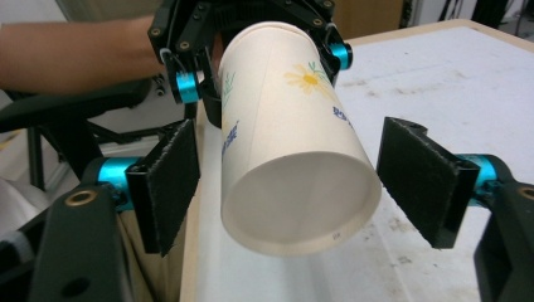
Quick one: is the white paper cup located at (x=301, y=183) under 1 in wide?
Nope.
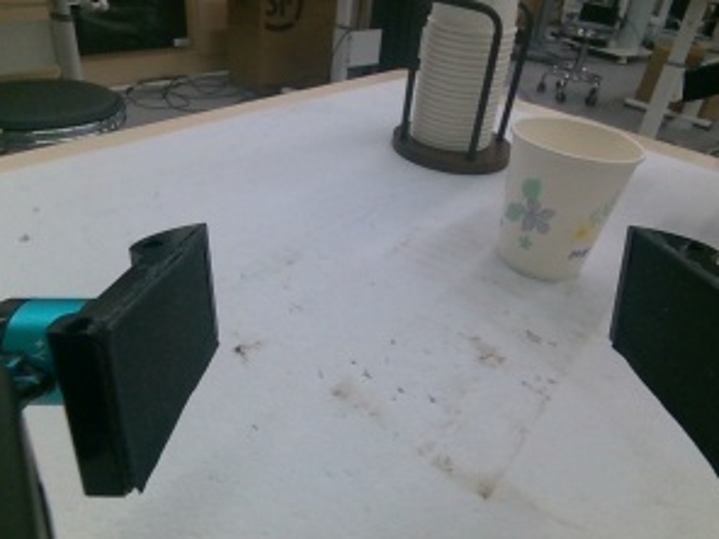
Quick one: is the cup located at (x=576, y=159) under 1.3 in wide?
Nope.
